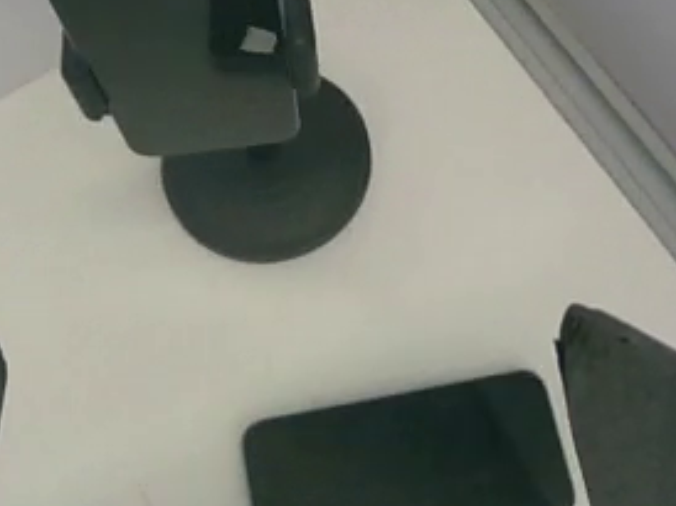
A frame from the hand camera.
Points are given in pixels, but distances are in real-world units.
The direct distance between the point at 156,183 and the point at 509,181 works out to 187mm.
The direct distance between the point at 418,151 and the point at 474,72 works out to 57mm.
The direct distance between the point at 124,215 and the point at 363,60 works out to 157mm.
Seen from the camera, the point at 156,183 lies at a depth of 518mm.
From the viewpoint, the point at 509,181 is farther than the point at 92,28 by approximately 192mm.
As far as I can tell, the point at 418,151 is 513mm from the camera.
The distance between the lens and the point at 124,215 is 513mm.
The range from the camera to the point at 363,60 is 535mm.
